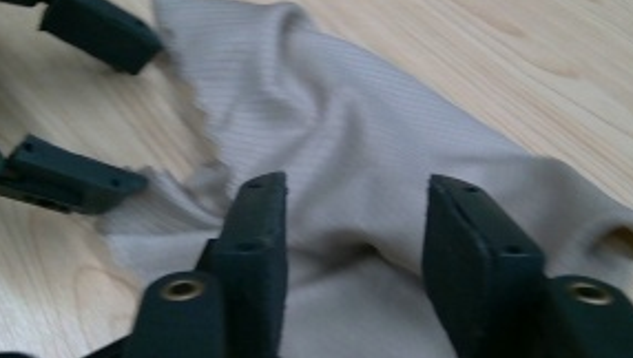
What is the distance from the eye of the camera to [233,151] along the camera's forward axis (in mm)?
183

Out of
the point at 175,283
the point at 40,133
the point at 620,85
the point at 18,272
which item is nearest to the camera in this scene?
the point at 175,283

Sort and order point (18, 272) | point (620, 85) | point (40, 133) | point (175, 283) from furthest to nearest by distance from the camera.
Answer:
point (620, 85) → point (40, 133) → point (18, 272) → point (175, 283)

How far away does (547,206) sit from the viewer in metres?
0.175

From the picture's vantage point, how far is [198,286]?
71mm

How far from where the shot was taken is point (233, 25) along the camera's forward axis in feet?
0.653

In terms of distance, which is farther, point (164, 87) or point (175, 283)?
point (164, 87)

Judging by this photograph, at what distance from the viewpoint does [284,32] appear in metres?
0.202

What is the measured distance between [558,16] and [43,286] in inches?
10.49

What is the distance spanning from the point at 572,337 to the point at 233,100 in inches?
6.18

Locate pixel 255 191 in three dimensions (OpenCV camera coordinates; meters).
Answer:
(-0.012, 0.002, 0.095)

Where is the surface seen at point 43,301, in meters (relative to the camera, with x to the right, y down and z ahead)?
(-0.090, 0.040, 0.156)

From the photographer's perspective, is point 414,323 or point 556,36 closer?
point 414,323

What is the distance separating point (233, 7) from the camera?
20.3 cm

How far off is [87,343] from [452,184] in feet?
0.412

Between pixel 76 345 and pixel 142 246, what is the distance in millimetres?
38

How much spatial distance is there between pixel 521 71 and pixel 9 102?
0.224m

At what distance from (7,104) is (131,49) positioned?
54 mm

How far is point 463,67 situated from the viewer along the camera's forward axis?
0.228 m

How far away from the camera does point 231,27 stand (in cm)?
19.8

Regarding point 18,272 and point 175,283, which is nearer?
point 175,283

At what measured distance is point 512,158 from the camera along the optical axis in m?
0.195

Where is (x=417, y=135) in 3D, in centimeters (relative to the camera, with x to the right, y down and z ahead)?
(4.1, -1.7, 19.6)
